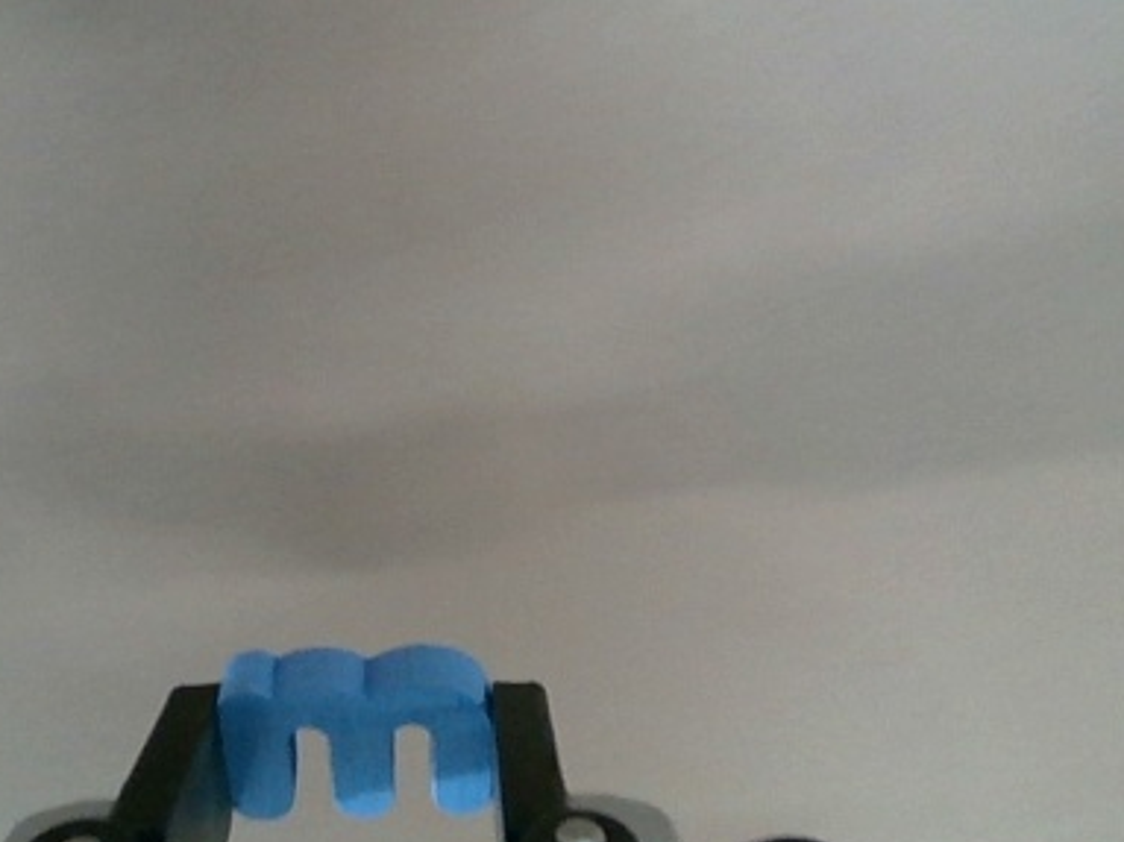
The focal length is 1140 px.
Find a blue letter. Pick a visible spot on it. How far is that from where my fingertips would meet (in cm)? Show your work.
Where the fingertips would meet: pixel (358, 737), depth ≈ 16.4 cm
Blue letter: pixel (353, 726), depth ≈ 14.7 cm
Forward = object depth - fingertip depth = 14.7 - 16.4 = -1.7 cm
Right of the fingertips ≈ 0.1 cm
Down from the fingertips ≈ -0.8 cm
Straight-line distance = √(forward² + right² + down²) = √((-1.7)² + 0.1² + (-0.8)²) = 1.9 cm
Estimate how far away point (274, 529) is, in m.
0.233
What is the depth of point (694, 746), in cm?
25.1
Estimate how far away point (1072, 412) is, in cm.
21.5
